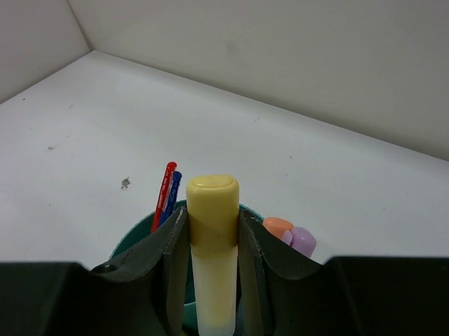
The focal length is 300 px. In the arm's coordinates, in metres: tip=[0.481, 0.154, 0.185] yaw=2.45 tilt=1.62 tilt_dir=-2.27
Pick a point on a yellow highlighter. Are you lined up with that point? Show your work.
Yellow highlighter: at (211, 194)
Going straight down, the gripper lands at: (213, 214)
Gap right in the picture ≈ 0.003 m
Gap up in the picture ≈ -0.007 m, after correcting for the viewing angle (in raw pixels, the point is above the landing spot)
Picture right, in the arm's axes = (cos(yaw), sin(yaw)) = (cos(2.45), sin(2.45)) = (-0.770, 0.638)
Picture up, in the arm's axes = (-sin(yaw), cos(yaw)) = (-0.638, -0.770)
Move = gap right × picture right + gap up × picture up = 0.003 × (-0.770, 0.638) + (-0.007) × (-0.638, -0.770) = (0.002, 0.007) m
New position = tip + move = (0.481, 0.154) + (0.002, 0.007) = (0.483, 0.161) m
Distance to move = √(0.002² + 0.007²) = 0.007 m
Lined up (within 0.02 m)? 0.007 < 0.02, so yes
